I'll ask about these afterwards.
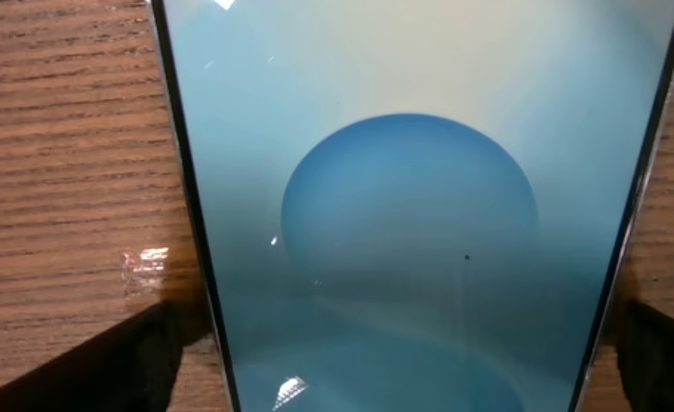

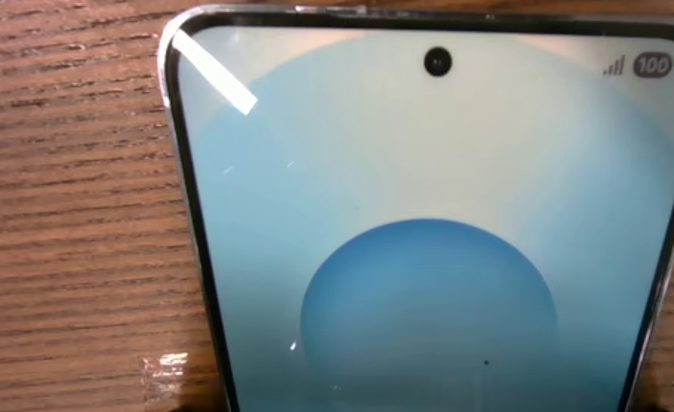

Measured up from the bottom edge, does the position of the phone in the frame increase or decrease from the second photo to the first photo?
increase

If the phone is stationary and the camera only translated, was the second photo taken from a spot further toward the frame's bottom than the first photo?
no

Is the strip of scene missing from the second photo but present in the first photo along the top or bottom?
bottom

